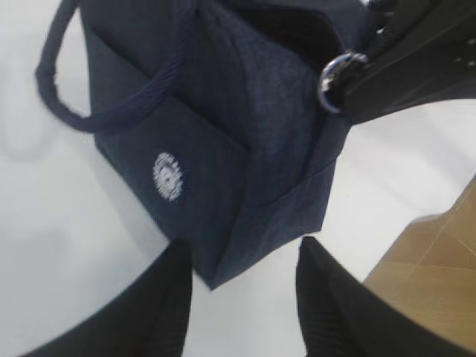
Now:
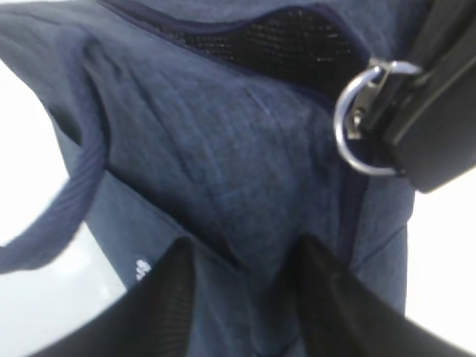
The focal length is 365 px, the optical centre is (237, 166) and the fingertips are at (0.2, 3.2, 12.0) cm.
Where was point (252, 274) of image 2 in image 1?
[257, 152]
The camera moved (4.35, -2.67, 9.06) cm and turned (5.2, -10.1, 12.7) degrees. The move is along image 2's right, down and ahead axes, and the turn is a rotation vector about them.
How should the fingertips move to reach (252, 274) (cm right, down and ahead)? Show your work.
Match in image 1: (257, 152)
Lens distortion: small
With the camera's turn undone = (257, 152) rotated by (-5.2, 10.1, -12.7) degrees = (322, 174)
Disparity in y = 174 − 274 = -100 px
Pixels from centre = 174 − 166 = 8 px
Depth = (focal length × move down − pixels from centre × move ahead) ÷ disparity = (365 × (-2.67) − 8 × 9.06) ÷ (-100) = (-974.55 − 72.48) ÷ (-100) = -1047.03 ÷ (-100) = 10.5 cm
Right of the camera = (x − centre x) × depth ÷ focal length = (252 − 237) × 10.5 ÷ 365 = 0.4 cm
Down from the camera = (y − centre y) × depth ÷ focal length = (274 − 166) × 10.5 ÷ 365 = 3.1 cm
From the fingertips = (right, down, depth) − fingertips = (0.4, 3.1, 10.5) − (0.2, 3.2, 12.0) = (0.2, -0.1, -1.5) cm
Would closing now pinch that exact spot? yes
